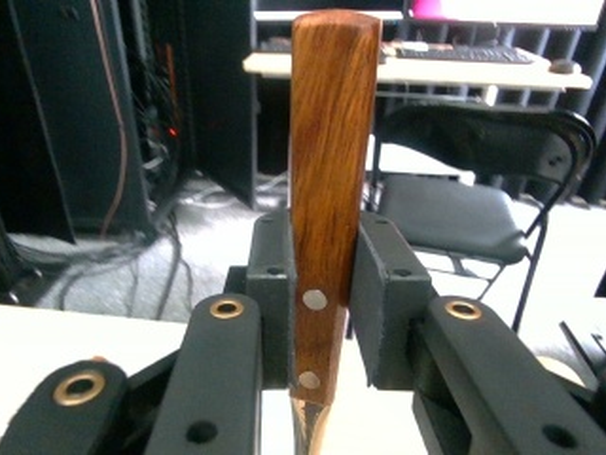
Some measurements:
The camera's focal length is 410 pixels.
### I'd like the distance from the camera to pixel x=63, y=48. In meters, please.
1.225 meters or so.

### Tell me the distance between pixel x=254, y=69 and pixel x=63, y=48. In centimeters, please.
My estimate is 59.9 centimeters.

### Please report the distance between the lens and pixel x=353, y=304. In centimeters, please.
That's 9.4 centimeters.

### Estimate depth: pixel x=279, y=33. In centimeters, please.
165.3 centimeters.

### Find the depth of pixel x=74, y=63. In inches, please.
Estimated at 49.0 inches.

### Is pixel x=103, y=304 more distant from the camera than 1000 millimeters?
Yes

